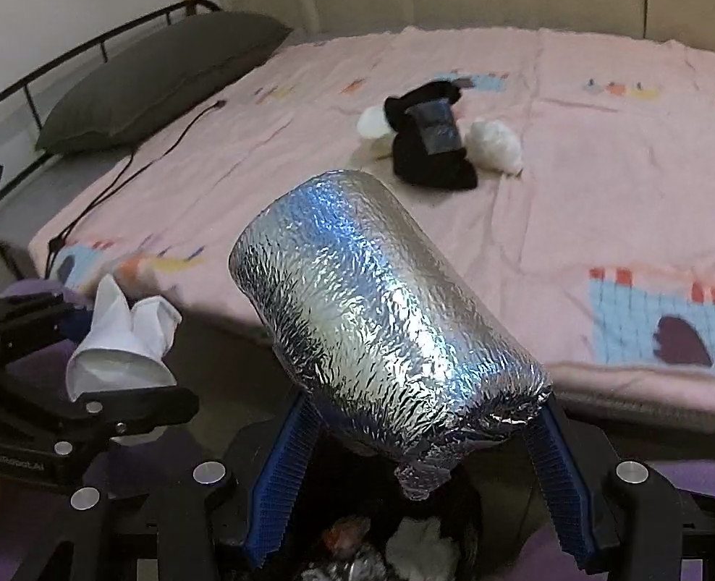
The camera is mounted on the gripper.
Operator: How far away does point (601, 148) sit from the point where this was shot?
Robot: 0.400m.
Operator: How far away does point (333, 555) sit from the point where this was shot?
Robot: 0.470m.
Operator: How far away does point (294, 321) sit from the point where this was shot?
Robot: 0.102m.
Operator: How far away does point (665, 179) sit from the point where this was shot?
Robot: 0.344m.
